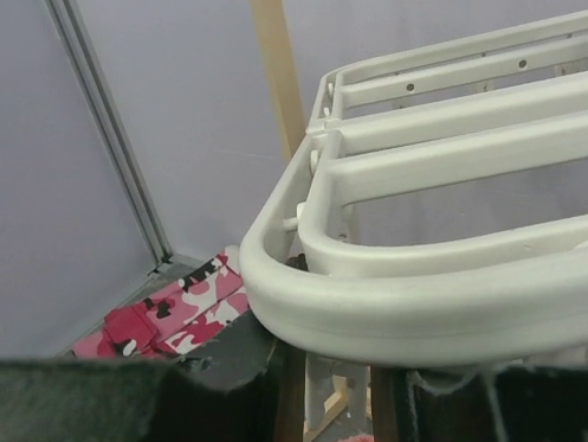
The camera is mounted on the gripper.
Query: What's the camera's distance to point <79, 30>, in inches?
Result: 32.1 inches
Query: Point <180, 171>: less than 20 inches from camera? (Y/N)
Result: N
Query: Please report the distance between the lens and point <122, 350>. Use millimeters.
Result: 766 millimeters
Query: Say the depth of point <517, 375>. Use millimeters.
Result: 33 millimeters
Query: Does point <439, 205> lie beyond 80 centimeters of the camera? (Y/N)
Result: N
